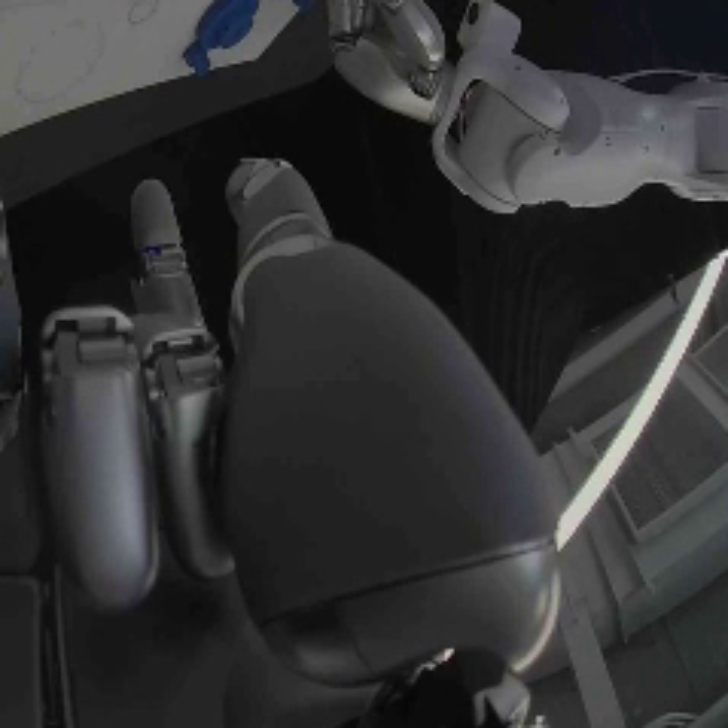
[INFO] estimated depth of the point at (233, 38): 28 cm
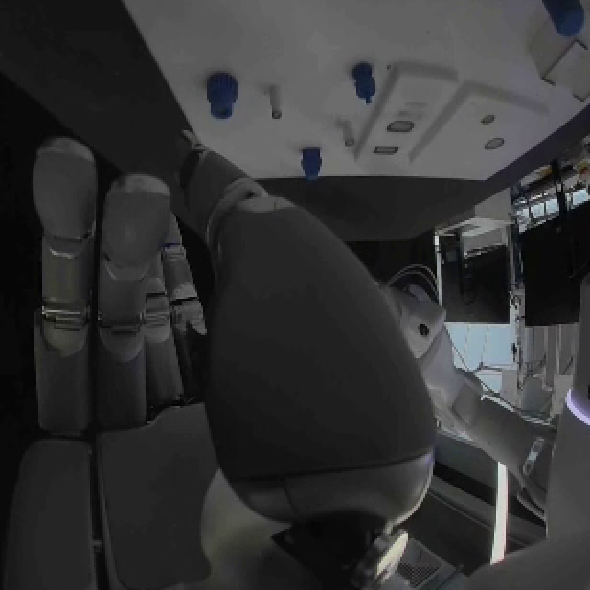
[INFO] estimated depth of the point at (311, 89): 16 cm
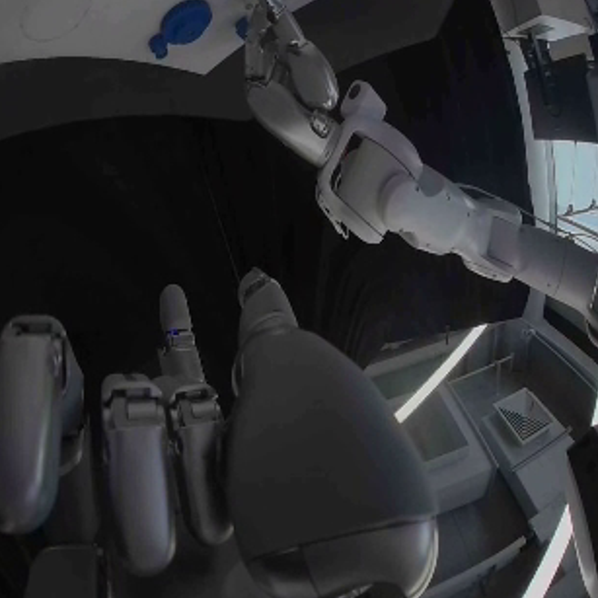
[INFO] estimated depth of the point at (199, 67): 35 cm
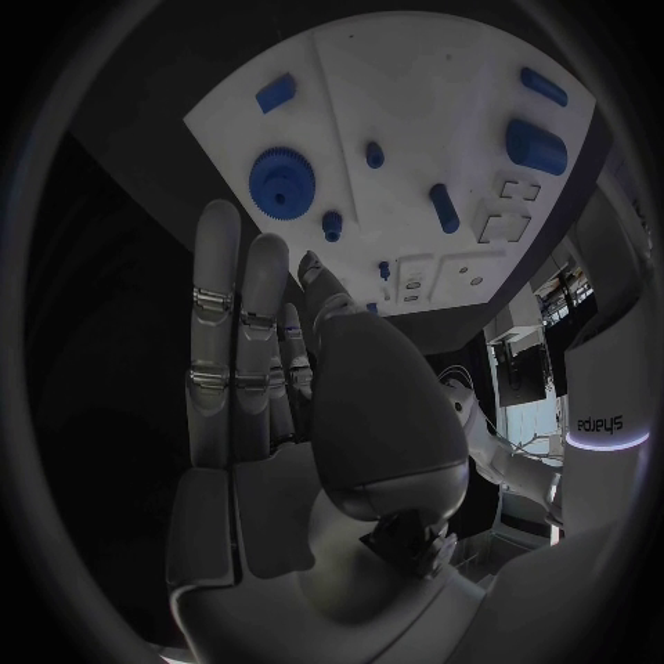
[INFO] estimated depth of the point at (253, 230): 20 cm
